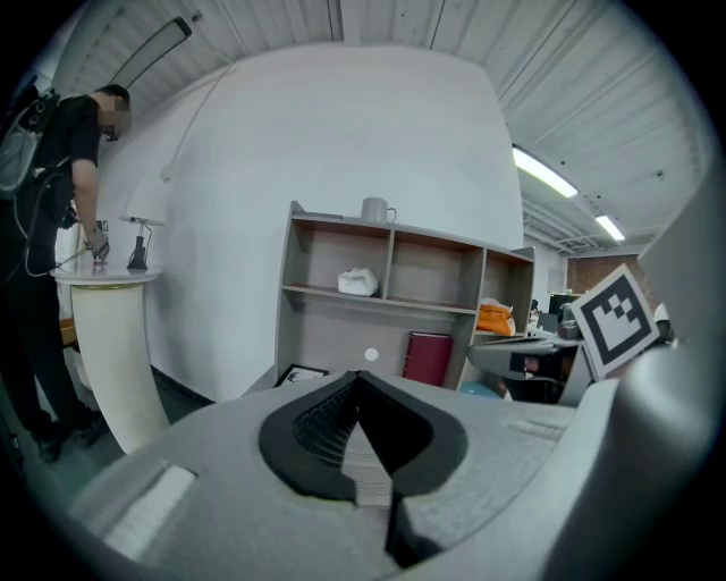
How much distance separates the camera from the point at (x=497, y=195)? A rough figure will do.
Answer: 0.59m.
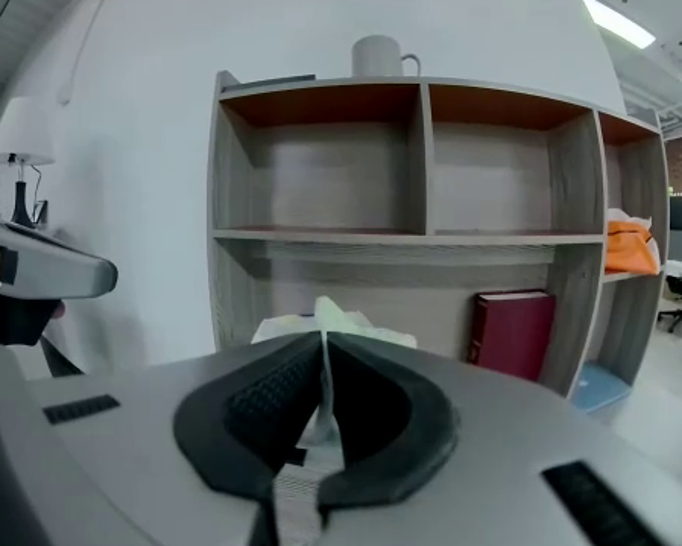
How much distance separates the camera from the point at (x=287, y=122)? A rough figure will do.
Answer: 0.36m.
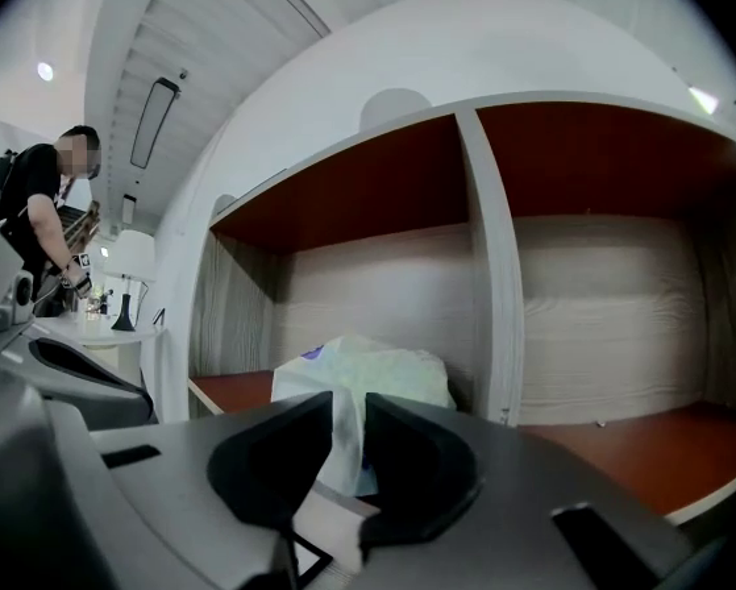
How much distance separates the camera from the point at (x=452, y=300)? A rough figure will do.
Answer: 0.20m.
